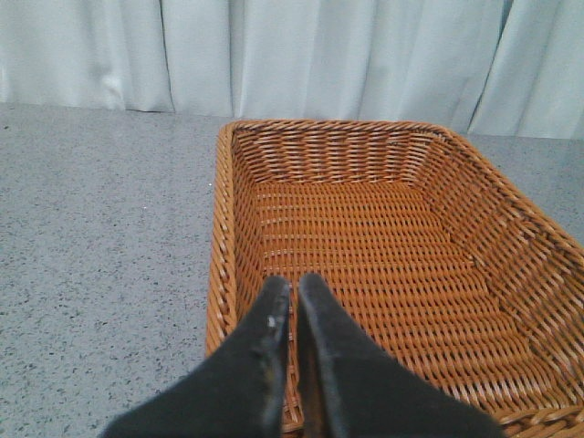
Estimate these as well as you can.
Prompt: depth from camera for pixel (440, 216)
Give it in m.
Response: 0.421 metres.

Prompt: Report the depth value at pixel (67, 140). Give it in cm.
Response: 52.2 centimetres.

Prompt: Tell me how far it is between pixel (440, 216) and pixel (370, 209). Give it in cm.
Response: 6.5 centimetres.

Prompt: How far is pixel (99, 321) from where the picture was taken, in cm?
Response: 29.7 centimetres.

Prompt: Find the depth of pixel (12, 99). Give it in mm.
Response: 602 millimetres.

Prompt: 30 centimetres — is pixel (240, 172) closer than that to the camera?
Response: No.

